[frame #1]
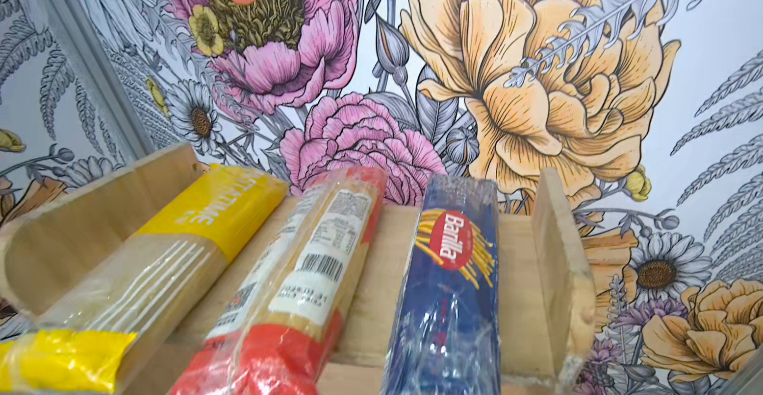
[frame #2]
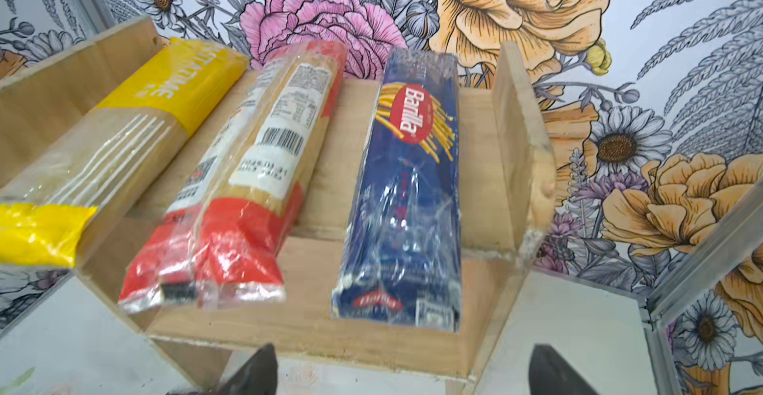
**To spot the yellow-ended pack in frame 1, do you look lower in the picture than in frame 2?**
yes

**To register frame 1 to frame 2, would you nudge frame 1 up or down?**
up

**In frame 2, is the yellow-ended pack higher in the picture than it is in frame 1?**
yes

